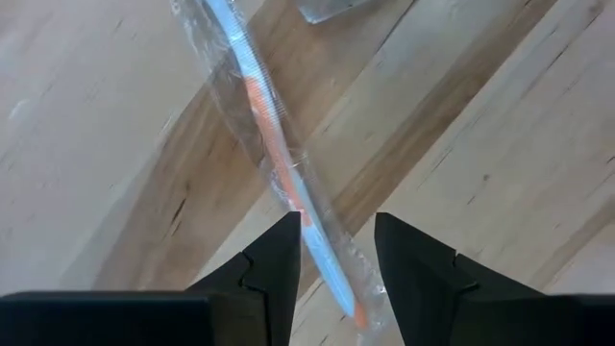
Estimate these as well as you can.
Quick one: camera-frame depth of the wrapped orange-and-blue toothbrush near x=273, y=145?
126 millimetres or so.
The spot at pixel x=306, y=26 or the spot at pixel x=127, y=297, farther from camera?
The spot at pixel x=306, y=26 is further.
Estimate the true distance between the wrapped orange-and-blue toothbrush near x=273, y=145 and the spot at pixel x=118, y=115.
I get 61 millimetres.
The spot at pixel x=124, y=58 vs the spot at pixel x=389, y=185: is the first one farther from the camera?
no
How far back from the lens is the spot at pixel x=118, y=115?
The spot at pixel x=118, y=115 sits about 120 millimetres away.
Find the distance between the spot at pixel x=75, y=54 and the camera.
It's 114 millimetres away.
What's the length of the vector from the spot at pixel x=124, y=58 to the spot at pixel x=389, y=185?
Best guess: 119 millimetres.
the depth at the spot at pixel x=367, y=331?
157 millimetres, roughly.
